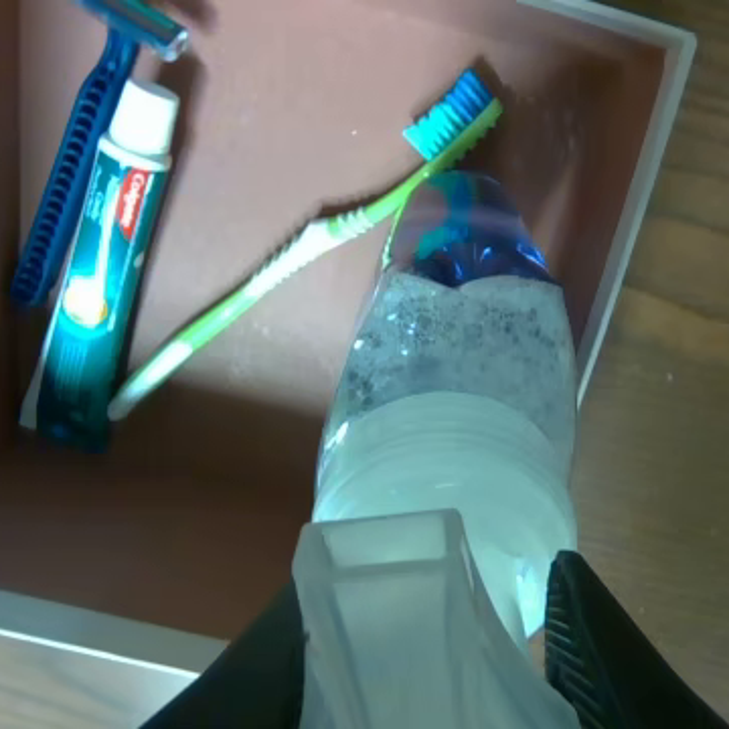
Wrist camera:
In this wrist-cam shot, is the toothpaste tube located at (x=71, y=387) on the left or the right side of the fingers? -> Left
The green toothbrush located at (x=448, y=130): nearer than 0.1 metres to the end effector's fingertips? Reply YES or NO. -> NO
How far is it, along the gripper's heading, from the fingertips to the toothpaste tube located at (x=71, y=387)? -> About 0.144 metres
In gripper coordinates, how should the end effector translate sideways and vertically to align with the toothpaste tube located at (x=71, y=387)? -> Left: 0.140 metres, down: 0.039 metres
